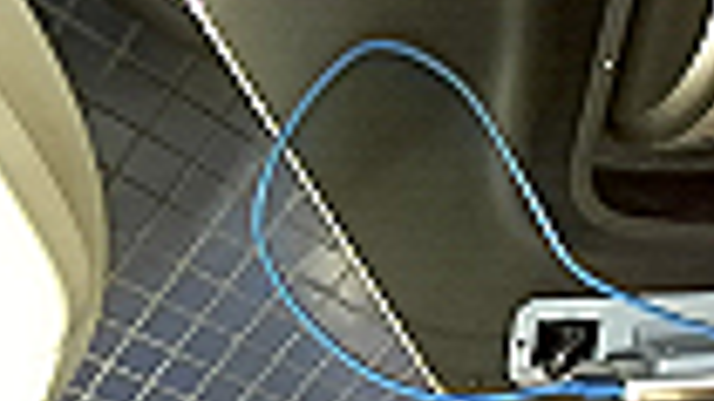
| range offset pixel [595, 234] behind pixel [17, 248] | 15.1 cm. |
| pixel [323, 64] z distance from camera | 28.6 cm. |
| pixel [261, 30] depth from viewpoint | 27.7 cm. |
